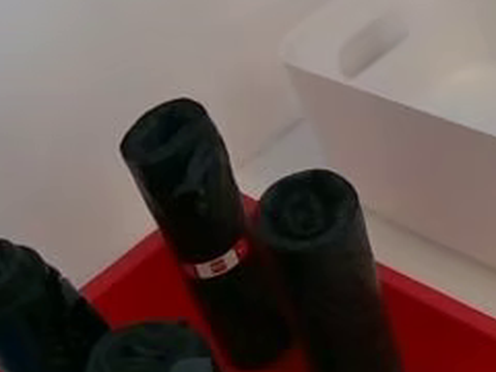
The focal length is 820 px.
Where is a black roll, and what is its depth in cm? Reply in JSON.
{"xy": [308, 222], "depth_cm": 30.7}
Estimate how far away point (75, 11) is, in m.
0.49
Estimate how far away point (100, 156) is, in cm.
52.6
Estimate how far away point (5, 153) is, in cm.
47.8
